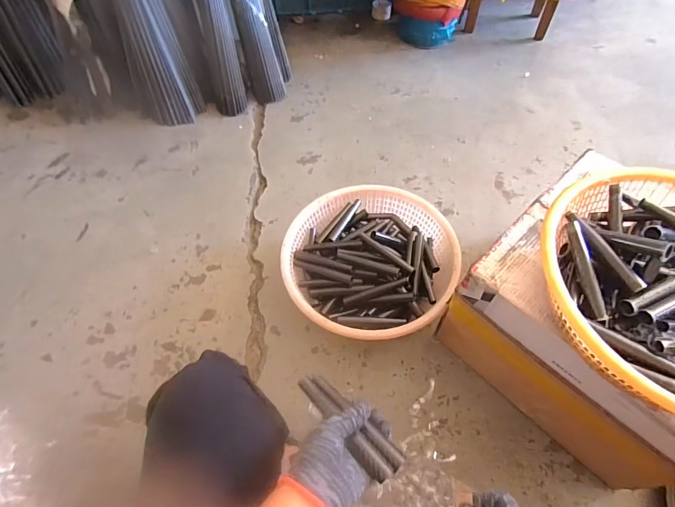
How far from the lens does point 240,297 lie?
96.4cm

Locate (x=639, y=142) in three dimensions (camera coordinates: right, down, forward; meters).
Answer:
(0.989, -0.360, 1.221)

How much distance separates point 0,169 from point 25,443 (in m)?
0.93

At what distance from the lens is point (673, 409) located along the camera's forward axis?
0.41 meters

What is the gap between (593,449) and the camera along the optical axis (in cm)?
71.0

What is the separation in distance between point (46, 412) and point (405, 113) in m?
1.26

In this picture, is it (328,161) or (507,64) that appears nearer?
(328,161)

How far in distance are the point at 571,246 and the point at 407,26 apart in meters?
1.24

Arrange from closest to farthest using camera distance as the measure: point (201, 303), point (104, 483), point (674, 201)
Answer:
point (674, 201) < point (104, 483) < point (201, 303)

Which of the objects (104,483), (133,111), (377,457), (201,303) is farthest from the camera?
(133,111)

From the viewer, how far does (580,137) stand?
1246 millimetres

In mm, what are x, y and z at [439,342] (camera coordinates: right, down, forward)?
(243, 214, 895)

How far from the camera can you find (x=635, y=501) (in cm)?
69.0

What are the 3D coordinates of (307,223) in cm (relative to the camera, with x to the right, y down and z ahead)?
(-7.3, -7.4, 96.4)

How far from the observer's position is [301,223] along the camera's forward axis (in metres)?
0.95

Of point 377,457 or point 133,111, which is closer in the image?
point 377,457

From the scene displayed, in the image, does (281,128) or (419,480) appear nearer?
(419,480)

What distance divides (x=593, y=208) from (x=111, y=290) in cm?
106.2

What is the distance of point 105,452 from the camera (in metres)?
0.77

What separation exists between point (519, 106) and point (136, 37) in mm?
1254

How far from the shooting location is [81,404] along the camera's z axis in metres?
0.83

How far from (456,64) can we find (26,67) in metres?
1.47

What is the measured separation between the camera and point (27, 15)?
4.172 feet
